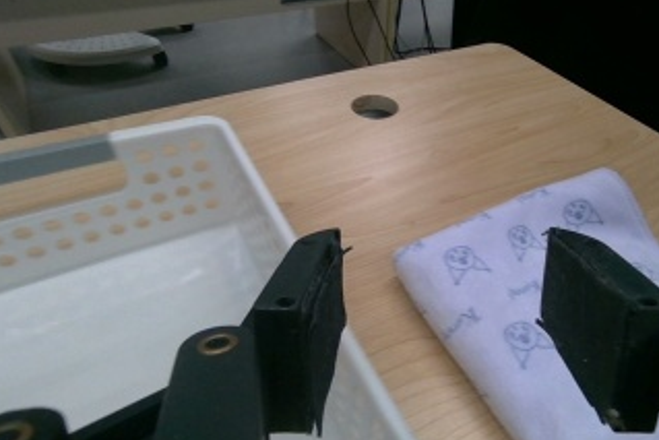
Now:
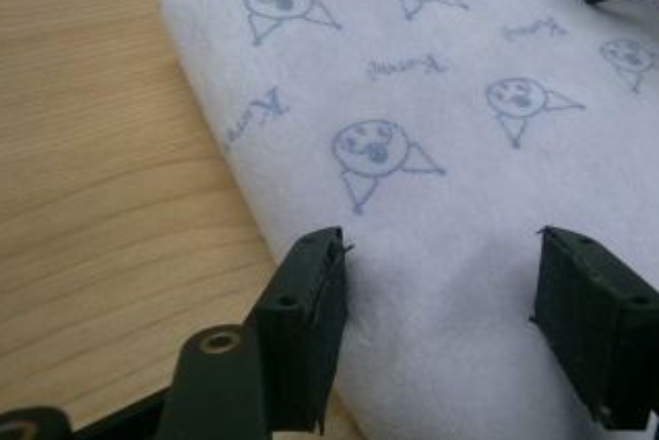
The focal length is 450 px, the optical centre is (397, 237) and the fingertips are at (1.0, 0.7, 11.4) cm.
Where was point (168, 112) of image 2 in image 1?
[396, 312]
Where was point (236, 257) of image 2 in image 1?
[453, 392]
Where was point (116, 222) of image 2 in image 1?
[387, 375]
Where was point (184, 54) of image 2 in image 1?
[414, 286]
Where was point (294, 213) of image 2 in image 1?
[493, 369]
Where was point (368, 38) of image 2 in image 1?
[505, 275]
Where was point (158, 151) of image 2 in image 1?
[397, 335]
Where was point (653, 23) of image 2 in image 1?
[648, 248]
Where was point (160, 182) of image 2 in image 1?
[403, 352]
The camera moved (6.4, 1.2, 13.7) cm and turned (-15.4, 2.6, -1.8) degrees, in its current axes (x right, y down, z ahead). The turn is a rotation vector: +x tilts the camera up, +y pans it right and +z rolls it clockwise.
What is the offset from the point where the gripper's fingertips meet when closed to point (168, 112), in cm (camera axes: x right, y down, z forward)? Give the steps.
Same point in image 1: (396, 312)
Lens distortion: small
Without the rotation = (396, 312) rotated by (15.4, -2.6, 1.8) degrees = (375, 190)
Shift in x = 375 - 168 = 207 px
Pixels from centre = 375 - 397 = -22 px
Depth = (focal length × move right - pixels from centre × move ahead) / shift = (450 × 6.4 - (-22) × 13.7) / 207 = (2880 - (-301.4)) / 207 = 3181.4 / 207 = 15.4 cm
Right of the camera = (x - centre x) × depth / focal length = (168 - 397) × 15.4 / 450 = -7.8 cm
Down from the camera = (y - centre y) × depth / focal length = (112 - 237) × 15.4 / 450 = -4.3 cm
Offset = (right, down, depth) - fingertips = (-7.8, -4.3, 15.4) - (1.0, 0.7, 11.4) = (-8.8, -5.0, 4.0) cm
Would the fingertips close on that exact spot? no
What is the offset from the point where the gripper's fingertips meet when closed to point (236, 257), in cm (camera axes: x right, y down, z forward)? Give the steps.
Same point in image 1: (453, 392)
Lens distortion: small
Without the rotation = (453, 392) rotated by (15.4, -2.6, 1.8) degrees = (427, 266)
Shift in x = 427 - 236 = 191 px
Pixels from centre = 427 - 397 = 30 px
Depth = (focal length × move right - pixels from centre × move ahead) / shift = (450 × 6.4 - 30 × 13.7) / 191 = (2880 - 411) / 191 = 2469 / 191 = 12.9 cm
Right of the camera = (x - centre x) × depth / focal length = (236 - 397) × 12.9 / 450 = -4.6 cm
Down from the camera = (y - centre y) × depth / focal length = (257 - 237) × 12.9 / 450 = 0.6 cm
Offset = (right, down, depth) - fingertips = (-4.6, 0.6, 12.9) - (1.0, 0.7, 11.4) = (-5.6, -0.1, 1.5) cm
Would the fingertips close on that exact spot? no
